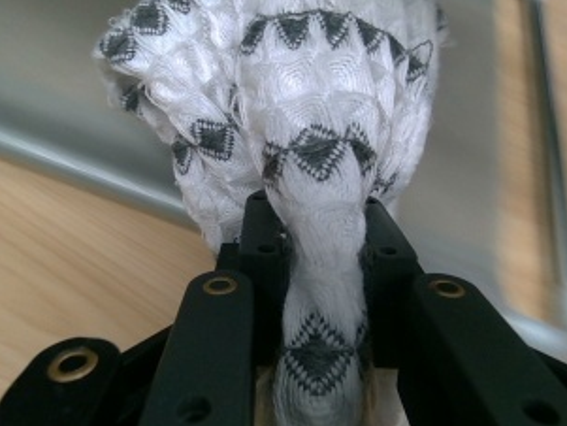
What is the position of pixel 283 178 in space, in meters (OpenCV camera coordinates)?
(0.000, -0.007, 0.085)

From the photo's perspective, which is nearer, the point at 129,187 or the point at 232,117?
the point at 232,117

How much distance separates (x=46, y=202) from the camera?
14.0 cm

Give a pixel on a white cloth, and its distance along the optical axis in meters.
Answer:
[292, 97], 0.090 meters

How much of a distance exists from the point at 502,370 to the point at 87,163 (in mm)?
146

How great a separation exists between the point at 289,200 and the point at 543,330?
125mm

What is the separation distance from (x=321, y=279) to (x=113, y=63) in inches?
2.78

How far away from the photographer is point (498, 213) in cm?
17.7

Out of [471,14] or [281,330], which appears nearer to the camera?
[281,330]

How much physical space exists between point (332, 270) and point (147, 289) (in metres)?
0.075

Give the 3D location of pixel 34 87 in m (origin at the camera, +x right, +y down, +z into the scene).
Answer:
(-0.102, -0.052, 0.165)

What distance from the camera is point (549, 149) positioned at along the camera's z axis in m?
0.206

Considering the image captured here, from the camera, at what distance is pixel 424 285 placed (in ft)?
0.242

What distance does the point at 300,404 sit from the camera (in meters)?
0.072

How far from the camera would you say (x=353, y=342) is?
7.5 centimetres

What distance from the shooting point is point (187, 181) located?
0.338 ft

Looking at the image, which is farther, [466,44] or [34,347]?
[466,44]

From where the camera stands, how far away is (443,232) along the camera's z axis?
0.546ft
